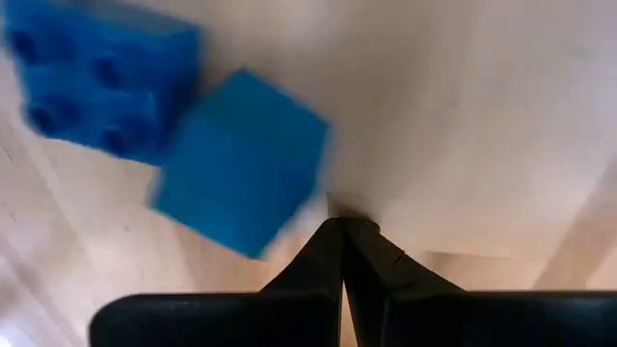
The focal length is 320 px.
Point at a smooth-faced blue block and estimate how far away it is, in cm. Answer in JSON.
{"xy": [238, 176], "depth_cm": 6.7}
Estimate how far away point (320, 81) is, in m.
0.079
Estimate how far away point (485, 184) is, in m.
0.088
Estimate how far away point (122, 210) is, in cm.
11.5
